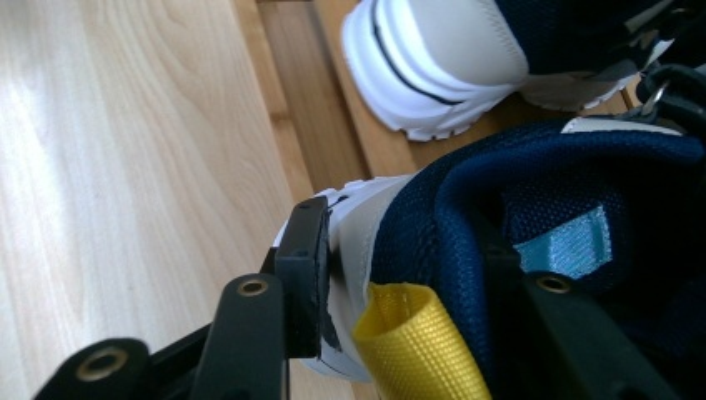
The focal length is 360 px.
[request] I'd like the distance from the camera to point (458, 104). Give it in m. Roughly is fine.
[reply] 0.17 meters.
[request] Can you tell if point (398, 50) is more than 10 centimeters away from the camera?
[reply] yes
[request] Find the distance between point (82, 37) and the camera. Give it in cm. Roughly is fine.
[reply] Depth: 32 centimeters.
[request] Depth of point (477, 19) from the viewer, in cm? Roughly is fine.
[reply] Estimated at 14 centimeters.
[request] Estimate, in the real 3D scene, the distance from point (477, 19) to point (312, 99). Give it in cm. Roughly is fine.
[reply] Around 26 centimeters.
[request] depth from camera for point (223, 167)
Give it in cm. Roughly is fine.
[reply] Roughly 34 centimeters.
